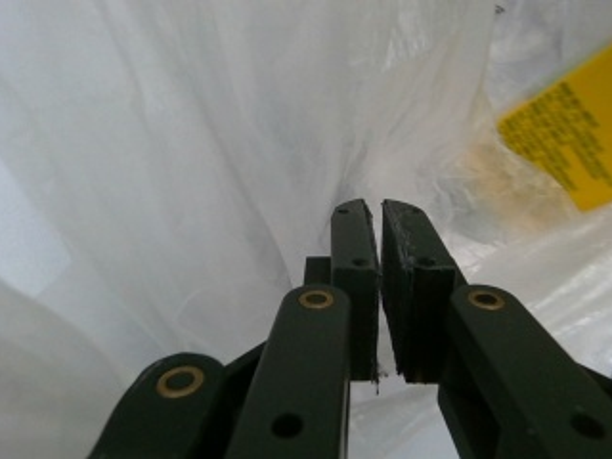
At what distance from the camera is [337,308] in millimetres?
69

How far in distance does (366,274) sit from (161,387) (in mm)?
40

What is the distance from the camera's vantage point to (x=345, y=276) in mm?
79

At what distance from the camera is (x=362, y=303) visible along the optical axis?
0.260ft

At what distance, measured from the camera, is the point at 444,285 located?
7.6cm

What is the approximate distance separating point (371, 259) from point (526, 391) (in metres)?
0.038

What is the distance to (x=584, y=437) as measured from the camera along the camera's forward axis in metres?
0.044

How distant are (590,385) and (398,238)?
4.5cm

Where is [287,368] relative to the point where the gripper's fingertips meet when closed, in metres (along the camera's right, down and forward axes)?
(-0.020, 0.017, -0.054)

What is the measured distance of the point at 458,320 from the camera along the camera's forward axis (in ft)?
0.217

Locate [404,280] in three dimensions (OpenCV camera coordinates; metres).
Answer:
(0.019, 0.010, 0.079)

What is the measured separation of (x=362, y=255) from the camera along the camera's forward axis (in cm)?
8.3

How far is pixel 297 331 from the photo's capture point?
0.064 metres

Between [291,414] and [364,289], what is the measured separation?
33 mm

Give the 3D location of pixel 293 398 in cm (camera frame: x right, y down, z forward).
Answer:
(-0.1, 2.1, 5.3)

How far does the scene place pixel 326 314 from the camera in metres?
0.068

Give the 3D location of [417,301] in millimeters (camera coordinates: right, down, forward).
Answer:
(21, 13, 76)
